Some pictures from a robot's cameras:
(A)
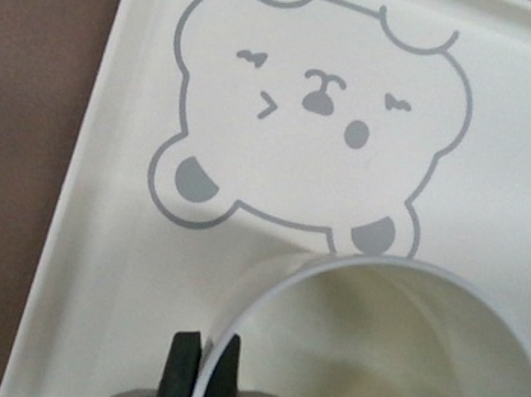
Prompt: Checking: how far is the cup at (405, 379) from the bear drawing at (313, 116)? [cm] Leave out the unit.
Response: 8.8

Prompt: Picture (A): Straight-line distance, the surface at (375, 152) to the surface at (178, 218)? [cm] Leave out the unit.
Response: 6.9

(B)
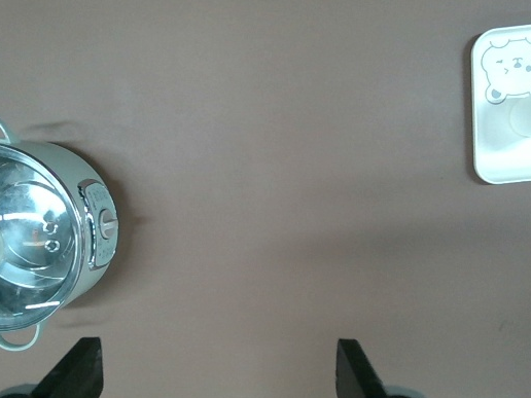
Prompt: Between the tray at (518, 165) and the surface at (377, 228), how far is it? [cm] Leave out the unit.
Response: 22.5

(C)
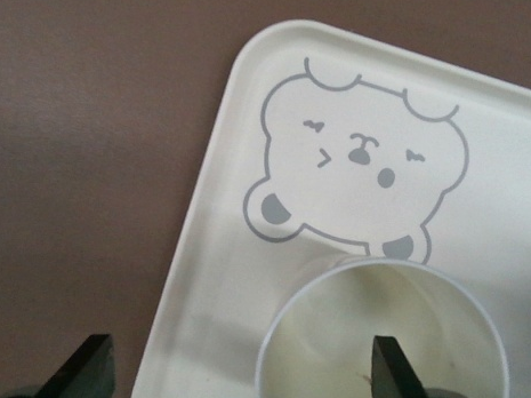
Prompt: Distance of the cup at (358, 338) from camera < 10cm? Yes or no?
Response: No.

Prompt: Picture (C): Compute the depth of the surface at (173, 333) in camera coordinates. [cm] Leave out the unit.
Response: 21.4

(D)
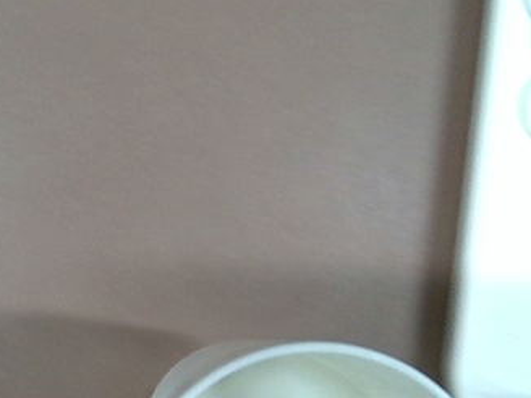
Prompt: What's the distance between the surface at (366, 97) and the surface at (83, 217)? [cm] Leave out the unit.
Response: 11.4

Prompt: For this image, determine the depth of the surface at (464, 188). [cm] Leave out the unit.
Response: 25.5

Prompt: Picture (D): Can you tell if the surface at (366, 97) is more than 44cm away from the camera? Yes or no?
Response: No.

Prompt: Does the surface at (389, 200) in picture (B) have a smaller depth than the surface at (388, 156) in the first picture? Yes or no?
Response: No.

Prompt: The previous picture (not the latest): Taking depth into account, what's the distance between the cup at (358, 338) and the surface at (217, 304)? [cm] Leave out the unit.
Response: 7.0

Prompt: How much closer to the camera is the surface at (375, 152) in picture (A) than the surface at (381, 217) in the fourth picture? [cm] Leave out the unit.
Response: 4.7

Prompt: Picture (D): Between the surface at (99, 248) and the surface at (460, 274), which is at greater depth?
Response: surface at (460, 274)

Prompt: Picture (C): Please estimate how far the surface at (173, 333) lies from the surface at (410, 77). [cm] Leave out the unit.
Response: 16.8

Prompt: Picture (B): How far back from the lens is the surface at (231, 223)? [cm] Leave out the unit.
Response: 61.5

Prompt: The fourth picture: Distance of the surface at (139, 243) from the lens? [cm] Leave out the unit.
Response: 22.1

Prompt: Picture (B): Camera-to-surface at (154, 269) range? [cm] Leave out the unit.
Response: 62.0

